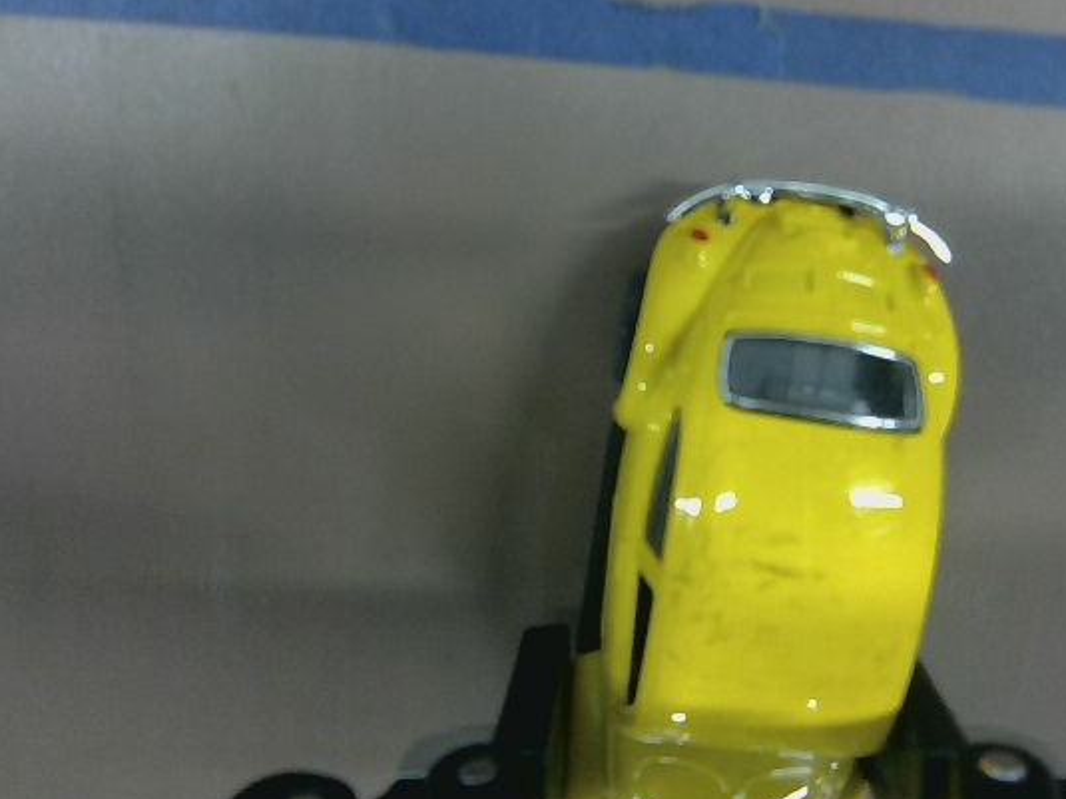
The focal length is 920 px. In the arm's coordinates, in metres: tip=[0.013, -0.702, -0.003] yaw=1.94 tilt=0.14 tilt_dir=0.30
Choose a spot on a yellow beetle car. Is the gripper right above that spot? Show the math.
Yellow beetle car: pixel (766, 550)
Going straight down, the gripper lands at: (707, 668)
Error right in the image ≈ 0.005 m
Error up in the image ≈ 0.042 m
Image right, in the arm's axes = (cos(yaw), sin(yaw)) = (cos(1.94), sin(1.94)) = (-0.361, 0.933)
Image up, in the arm's axes = (-sin(yaw), cos(yaw)) = (-0.933, -0.361)
Move = error right × image right + error up × image up = 0.005 × (-0.361, 0.933) + 0.042 × (-0.933, -0.361) = (-0.041, -0.010) m
Goal = tip + move = (0.013, -0.702) + (-0.041, -0.010) = (-0.028, -0.712) m
Distance to move = √((-0.041)² + (-0.010)²) = 0.042 m
Lined up (within 0.02 m)? 0.042 ≥ 0.02, so no
